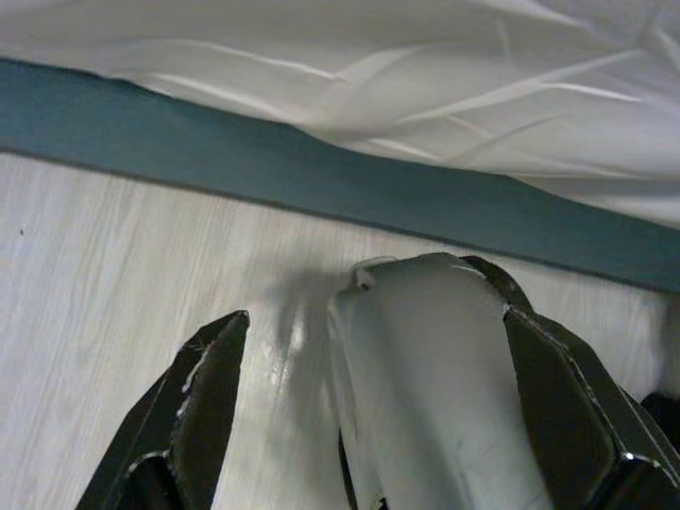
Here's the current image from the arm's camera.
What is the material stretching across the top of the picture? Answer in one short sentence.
It is a wrinkled, whitish sheet of fabric or plastic.
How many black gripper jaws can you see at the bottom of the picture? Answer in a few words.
Two gripper jaws.
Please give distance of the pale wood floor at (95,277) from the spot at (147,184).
122 millimeters.
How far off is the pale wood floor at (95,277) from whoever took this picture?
491 millimeters.
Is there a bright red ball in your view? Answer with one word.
No
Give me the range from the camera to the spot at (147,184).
505 millimeters.
